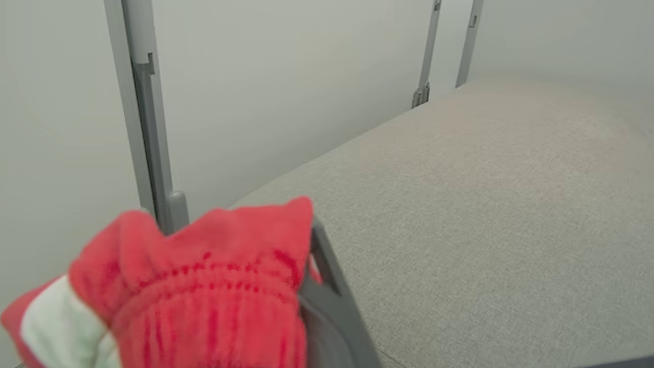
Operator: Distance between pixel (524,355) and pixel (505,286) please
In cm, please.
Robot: 8.1 cm.
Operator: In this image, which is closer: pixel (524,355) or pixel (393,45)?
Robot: Pixel (524,355).
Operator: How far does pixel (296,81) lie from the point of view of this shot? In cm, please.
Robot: 102.1 cm.
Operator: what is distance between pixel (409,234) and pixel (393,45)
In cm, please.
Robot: 92.6 cm.
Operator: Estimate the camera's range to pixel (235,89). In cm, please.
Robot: 87.4 cm.
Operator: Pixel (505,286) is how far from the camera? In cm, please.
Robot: 46.2 cm.
